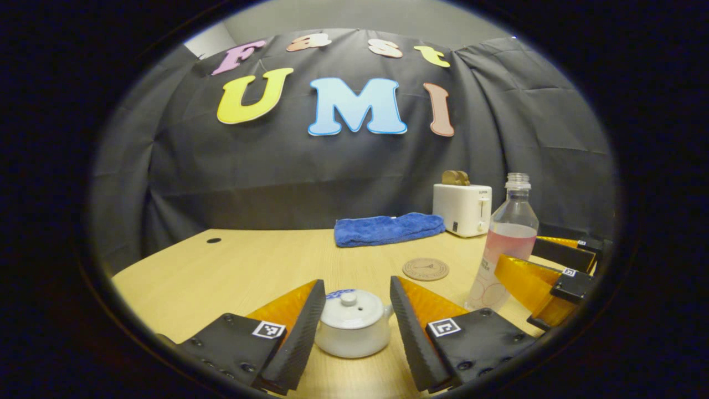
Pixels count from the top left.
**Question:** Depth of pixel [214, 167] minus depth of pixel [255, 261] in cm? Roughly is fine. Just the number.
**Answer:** 21

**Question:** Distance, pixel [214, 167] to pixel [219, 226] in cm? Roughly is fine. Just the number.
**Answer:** 29

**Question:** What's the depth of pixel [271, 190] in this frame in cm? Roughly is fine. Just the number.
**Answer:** 61

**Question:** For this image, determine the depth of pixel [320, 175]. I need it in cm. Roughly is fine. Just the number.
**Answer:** 63

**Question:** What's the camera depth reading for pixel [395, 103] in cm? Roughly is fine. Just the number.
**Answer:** 63

